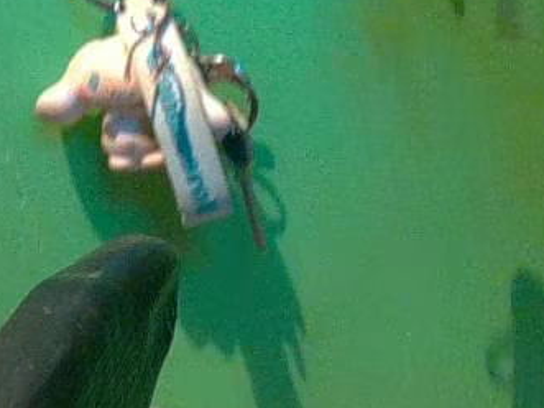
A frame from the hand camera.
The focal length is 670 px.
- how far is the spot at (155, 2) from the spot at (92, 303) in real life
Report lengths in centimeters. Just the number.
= 11.6
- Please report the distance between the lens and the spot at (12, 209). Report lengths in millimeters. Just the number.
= 196
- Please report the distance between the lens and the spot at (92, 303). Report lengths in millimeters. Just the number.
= 75
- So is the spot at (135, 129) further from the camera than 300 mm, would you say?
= No.
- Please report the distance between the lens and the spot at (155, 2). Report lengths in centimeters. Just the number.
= 17.3
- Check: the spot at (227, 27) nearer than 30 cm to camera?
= Yes.
